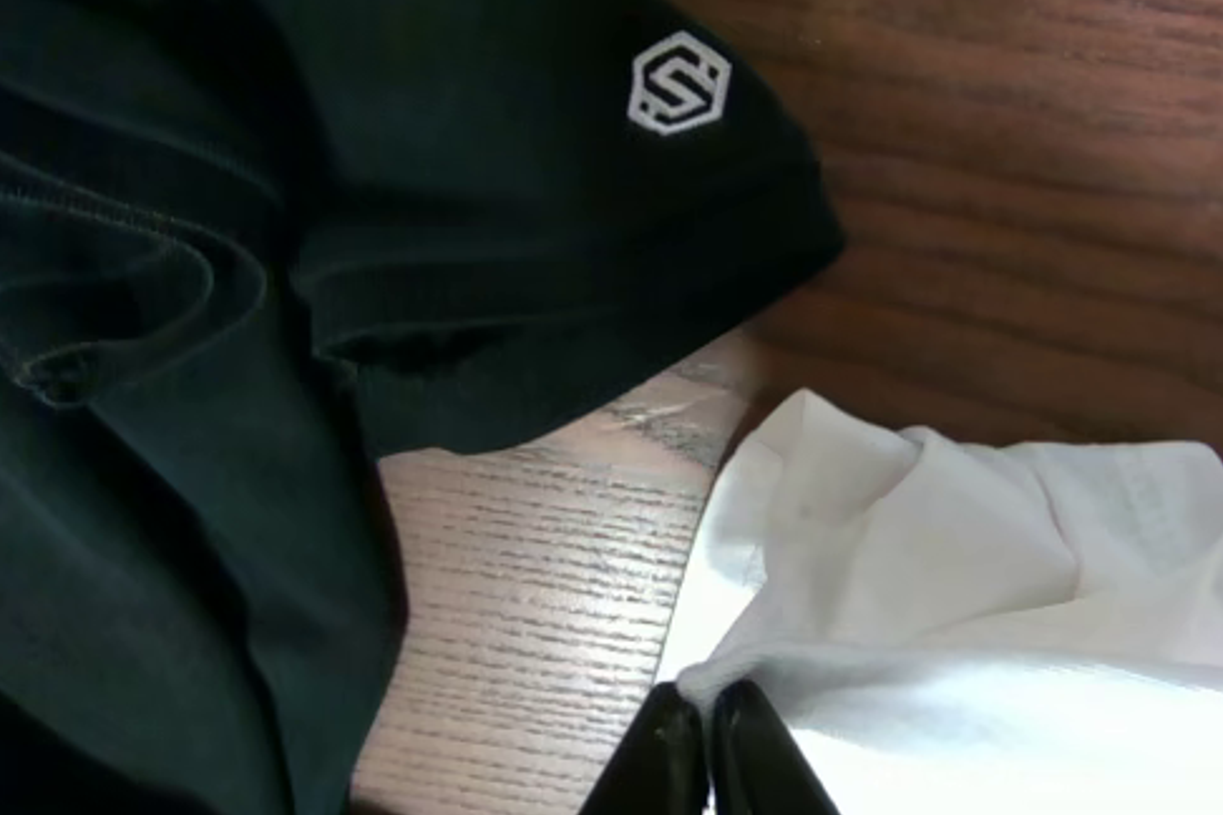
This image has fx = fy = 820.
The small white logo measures 0.6 inches across.
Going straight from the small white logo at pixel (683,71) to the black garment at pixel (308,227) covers 2.9 inches.
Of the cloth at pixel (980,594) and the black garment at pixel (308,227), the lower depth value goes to the black garment.
